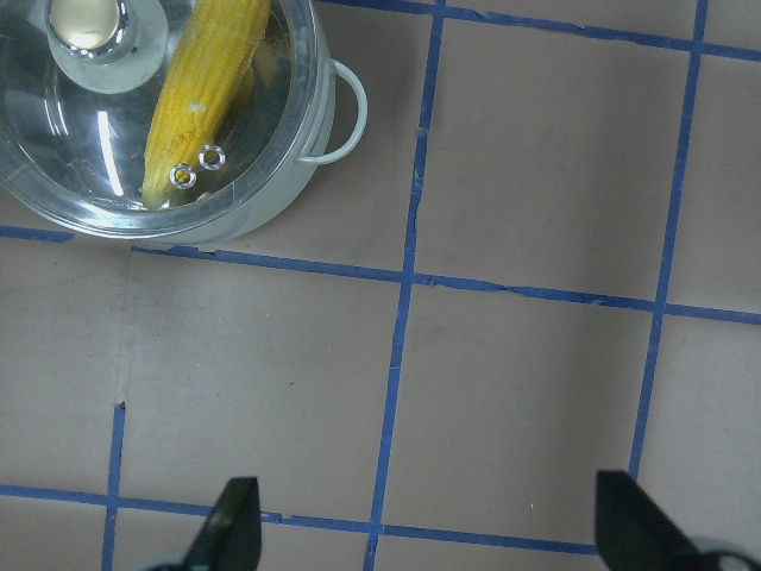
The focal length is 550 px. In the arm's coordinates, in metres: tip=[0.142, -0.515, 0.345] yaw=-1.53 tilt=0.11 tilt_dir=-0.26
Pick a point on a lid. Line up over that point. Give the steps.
Lid: pixel (69, 163)
Where the gripper would land: (385, 345)
Offset right in the image: about -0.227 m
Offset up in the image: about 0.149 m
Image right, in the arm's axes = (cos(yaw), sin(yaw)) = (cos(-1.53), sin(-1.53)) = (0.041, -0.999)
Image up, in the arm's axes = (-sin(yaw), cos(yaw)) = (0.999, 0.041)
Move = offset right * image right + offset up * image up = -0.227 * (0.041, -0.999) + 0.149 * (0.999, 0.041) = (0.140, 0.233) m
Goal = tip + move = (0.142, -0.515) + (0.140, 0.233) = (0.282, -0.282) m
Length of the move = sqrt(0.140^2 + 0.233^2) = 0.272 m
Lined up before moving (within 0.02 m)? 0.272 >= 0.02, so no
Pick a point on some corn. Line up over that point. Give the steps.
Corn: pixel (209, 66)
Where the gripper would land: (385, 345)
Offset right in the image: about -0.122 m
Offset up in the image: about 0.214 m
Image right, in the arm's axes = (cos(yaw), sin(yaw)) = (cos(-1.53), sin(-1.53)) = (0.041, -0.999)
Image up, in the arm's axes = (-sin(yaw), cos(yaw)) = (0.999, 0.041)
Move = offset right * image right + offset up * image up = -0.122 * (0.041, -0.999) + 0.214 * (0.999, 0.041) = (0.209, 0.131) m
Goal = tip + move = (0.142, -0.515) + (0.209, 0.131) = (0.351, -0.384) m
Length of the move = sqrt(0.209^2 + 0.131^2) = 0.247 m
Lined up before moving (within 0.02 m)? 0.247 >= 0.02, so no
